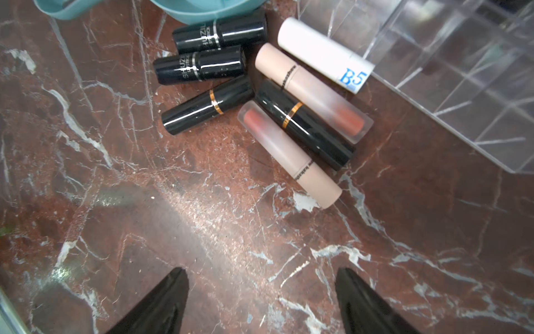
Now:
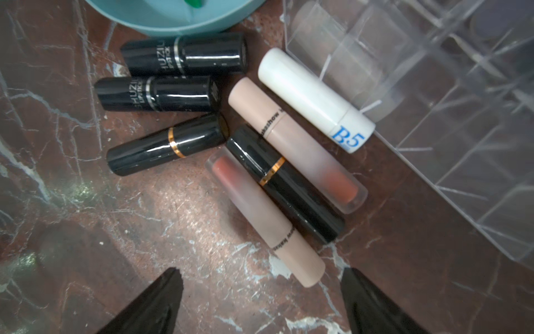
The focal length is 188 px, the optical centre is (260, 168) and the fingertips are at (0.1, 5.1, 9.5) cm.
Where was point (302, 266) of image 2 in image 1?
[320, 189]
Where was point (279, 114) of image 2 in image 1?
[296, 66]
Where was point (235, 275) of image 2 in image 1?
[265, 213]
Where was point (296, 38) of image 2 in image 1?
[307, 10]
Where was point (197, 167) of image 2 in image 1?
[230, 124]
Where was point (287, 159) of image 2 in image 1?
[304, 103]
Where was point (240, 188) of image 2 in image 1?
[267, 131]
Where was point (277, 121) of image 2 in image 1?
[295, 72]
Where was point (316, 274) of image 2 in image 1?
[332, 196]
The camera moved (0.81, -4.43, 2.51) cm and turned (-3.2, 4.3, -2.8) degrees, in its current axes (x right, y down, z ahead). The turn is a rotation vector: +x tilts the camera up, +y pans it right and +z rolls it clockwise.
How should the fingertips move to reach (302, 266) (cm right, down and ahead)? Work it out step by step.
In image 1: (320, 189)
Lens distortion: small
Without the rotation = (320, 189) rotated by (3.2, -4.3, 2.8) degrees = (304, 181)
Parallax in y = 181 − 266 = -85 px
Pixels from centre = 181 − 168 = 13 px
Depth = (focal length × move down − pixels from centre × move ahead) / parallax = (188 × (-4.43) − 13 × 2.51) / (-85) = (-832.84 − 32.63) / (-85) = -865.47 / (-85) = 10.2 cm
Right of the camera ≈ 2.3 cm
Down from the camera ≈ 5.0 cm
From the fingertips = (right, down, depth) − fingertips = (2.3, 5.0, 10.2) − (0.1, 5.1, 9.5) = (2.2, -0.1, 0.7) cm
Between the fingers? maybe
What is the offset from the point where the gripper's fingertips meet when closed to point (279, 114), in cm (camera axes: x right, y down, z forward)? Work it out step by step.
In image 1: (296, 66)
Lens distortion: small, but non-square pixels can throw off triangulation
Estimated depth ≈ 10.2 cm
Right of the camera ≈ 1.0 cm
Down from the camera ≈ -2.7 cm
From the fingertips = (right, down, depth) − fingertips = (1.0, -2.7, 10.2) − (0.1, 5.1, 9.5) = (0.9, -7.8, 0.7) cm
Between the fingers? no
